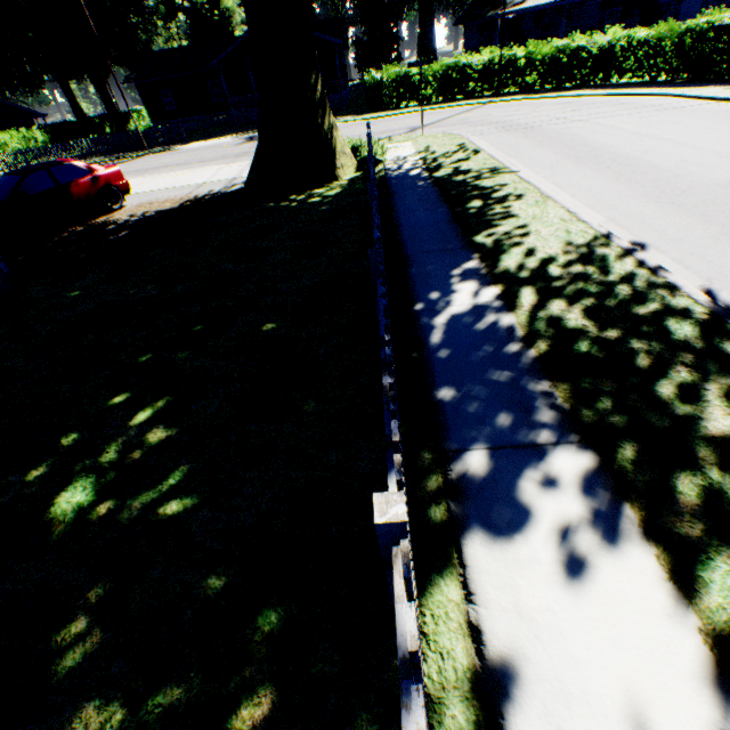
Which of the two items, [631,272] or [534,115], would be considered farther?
[534,115]

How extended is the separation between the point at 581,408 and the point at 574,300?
1.84 m

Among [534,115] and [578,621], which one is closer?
[578,621]

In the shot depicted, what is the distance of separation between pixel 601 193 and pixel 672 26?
17.7 m

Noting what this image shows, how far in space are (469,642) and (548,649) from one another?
1.32ft

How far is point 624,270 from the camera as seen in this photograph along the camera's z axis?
4.76 m

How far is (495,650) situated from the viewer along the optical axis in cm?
196

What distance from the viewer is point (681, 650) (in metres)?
1.86

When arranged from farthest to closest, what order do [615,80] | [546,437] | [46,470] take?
[615,80] > [46,470] > [546,437]

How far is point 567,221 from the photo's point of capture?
246 inches

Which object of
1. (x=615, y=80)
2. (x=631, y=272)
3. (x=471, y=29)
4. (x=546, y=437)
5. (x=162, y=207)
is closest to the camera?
(x=546, y=437)

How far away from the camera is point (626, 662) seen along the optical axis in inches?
72.9

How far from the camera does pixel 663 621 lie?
196 centimetres

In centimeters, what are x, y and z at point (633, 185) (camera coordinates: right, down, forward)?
(552, -369, 750)

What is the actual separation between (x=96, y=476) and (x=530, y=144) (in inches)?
550

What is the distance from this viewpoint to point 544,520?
8.03 feet

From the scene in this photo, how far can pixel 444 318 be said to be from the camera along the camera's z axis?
176 inches

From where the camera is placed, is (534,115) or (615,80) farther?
(615,80)

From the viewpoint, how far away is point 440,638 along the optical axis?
203 cm

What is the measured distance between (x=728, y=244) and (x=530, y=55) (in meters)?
23.6

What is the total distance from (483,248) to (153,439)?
17.4 feet

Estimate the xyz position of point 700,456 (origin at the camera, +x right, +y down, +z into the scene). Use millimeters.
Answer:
(2430, 664, 2641)

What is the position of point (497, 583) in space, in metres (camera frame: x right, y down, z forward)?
(0.80, 1.32, 2.20)
